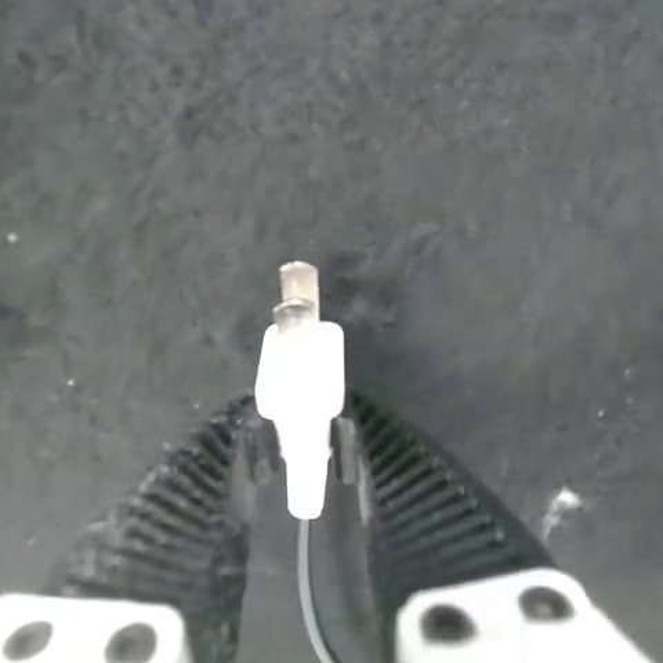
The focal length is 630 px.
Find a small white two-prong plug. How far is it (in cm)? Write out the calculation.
Pixel: (301, 376)
Endpoints: (254, 390), (344, 390)
Apparent size = 344 - 254 = 90 px
Actual size ≈ 1.6 cm
Depth = focal length × actual size / apparent size = 630 × 1.6 / 90 = 11.2 cm
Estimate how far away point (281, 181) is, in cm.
11.5
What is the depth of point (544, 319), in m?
0.125
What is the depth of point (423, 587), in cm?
8.1
